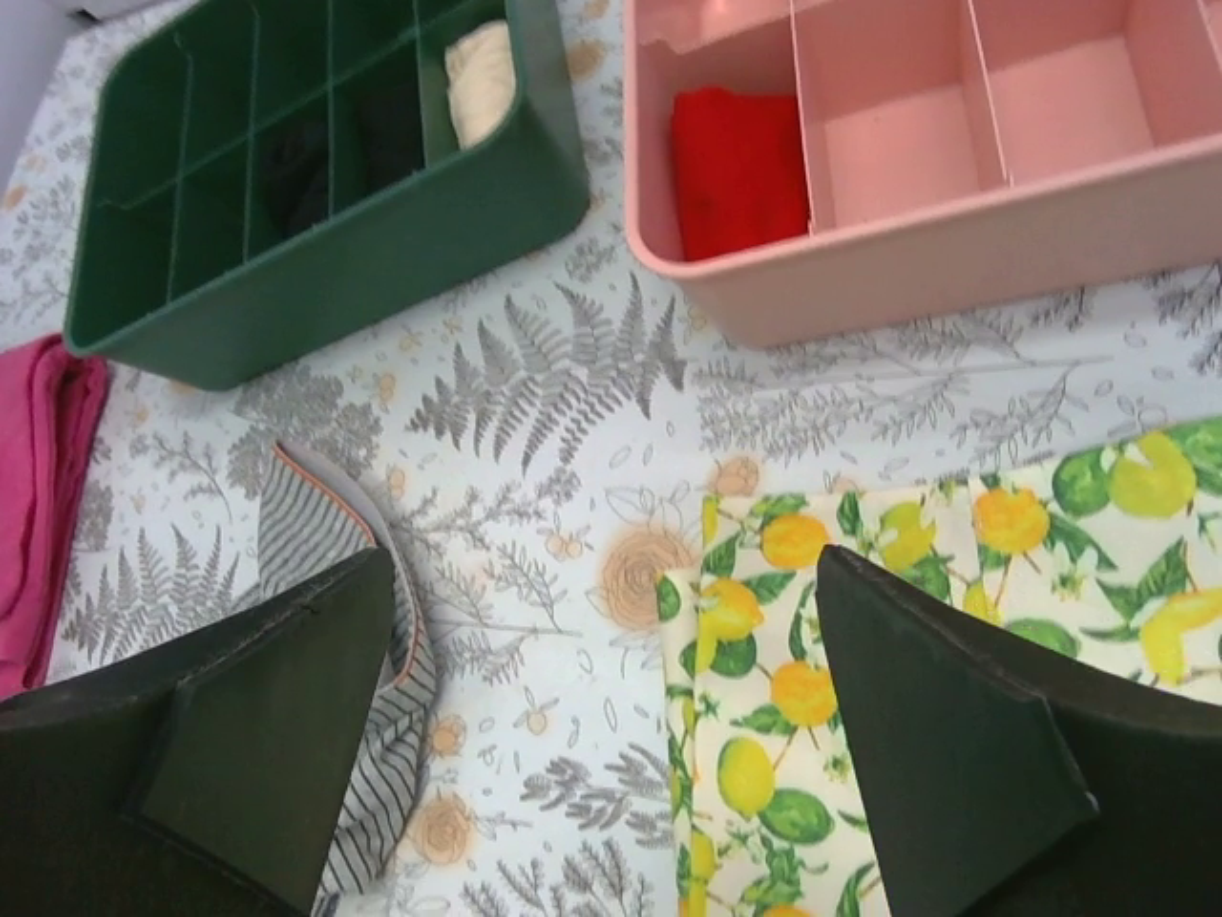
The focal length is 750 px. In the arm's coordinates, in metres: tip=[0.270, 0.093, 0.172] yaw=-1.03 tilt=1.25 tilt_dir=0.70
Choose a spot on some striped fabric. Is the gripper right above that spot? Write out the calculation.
Striped fabric: pixel (316, 516)
Where the gripper would land: (774, 639)
Gap right in the picture ≈ -0.235 m
Gap up in the picture ≈ 0.073 m
Picture right, in the arm's axes = (cos(yaw), sin(yaw)) = (cos(-1.03), sin(-1.03)) = (0.515, -0.857)
Picture up, in the arm's axes = (-sin(yaw), cos(yaw)) = (0.857, 0.515)
Move = gap right × picture right + gap up × picture up = -0.235 × (0.515, -0.857) + 0.073 × (0.857, 0.515) = (-0.058, 0.239) m
Goal = tip + move = (0.270, 0.093) + (-0.058, 0.239) = (0.212, 0.332) m
Length of the move = √((-0.058)² + 0.239²) = 0.246 m
Lined up (within 0.02 m)? 0.246 ≥ 0.02, so no
